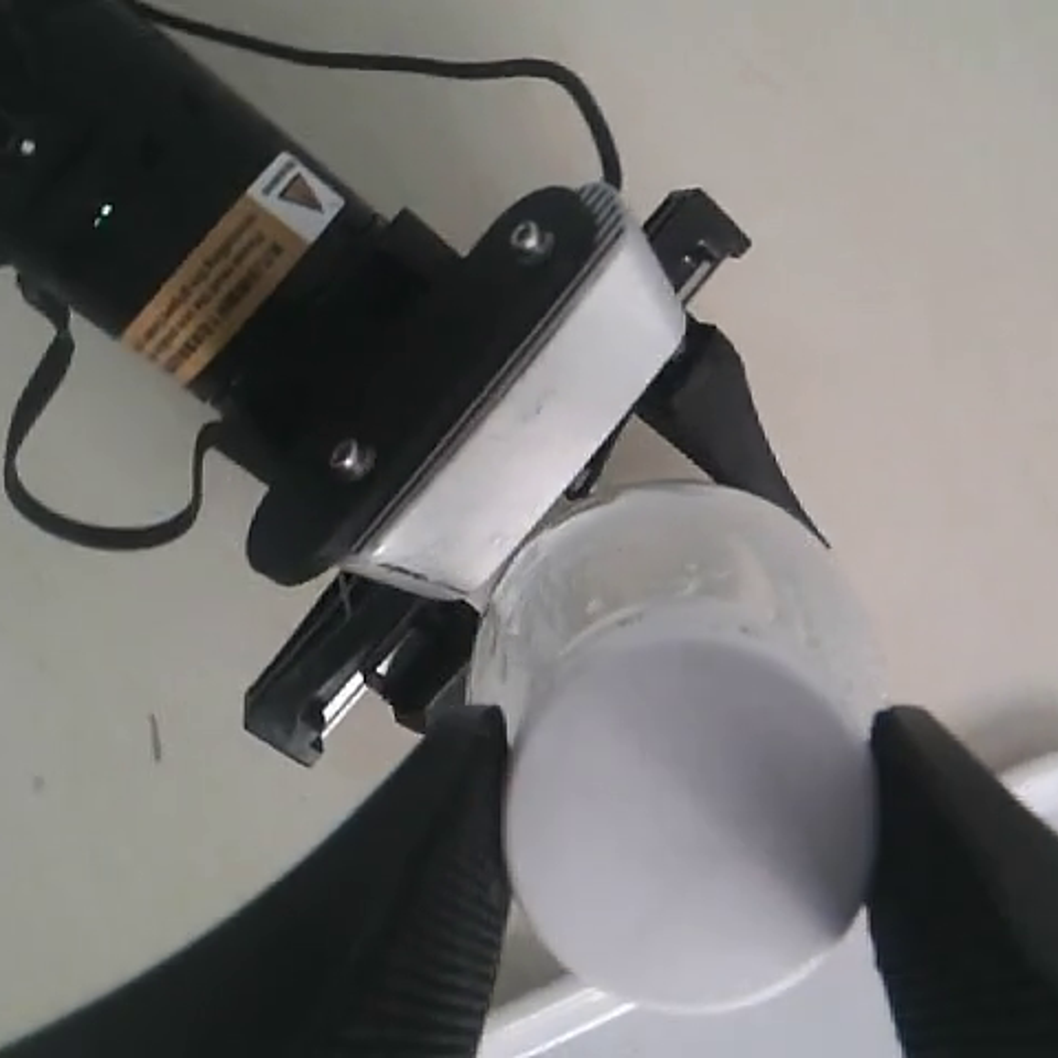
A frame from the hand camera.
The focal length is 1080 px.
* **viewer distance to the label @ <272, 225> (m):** 0.226
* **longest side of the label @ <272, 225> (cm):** 5.2
